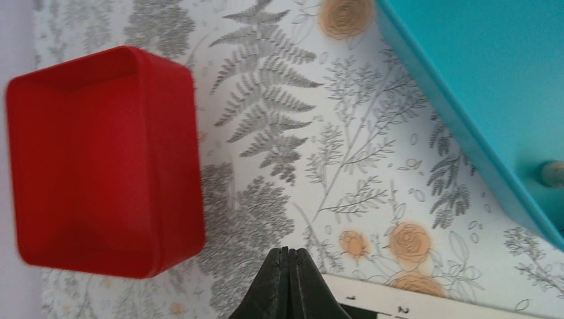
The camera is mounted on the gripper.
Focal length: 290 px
Camera distance of the point at <505, 119>? Report lengths in inches. Just the number. 7.0
Camera distance of the point at <335, 34>? Report lengths in inches. Just the number. 8.5
Camera distance of the point at <468, 174>? Report lengths in inches. Just the number. 7.4
Camera distance of the point at <1, 149>? Report lengths in inches. Just the number. 13.1
Camera distance of the point at <96, 104>? Report lengths in inches. Just the number. 12.2
Camera distance of the point at <70, 234>? Report lengths in inches. Just the number. 12.6
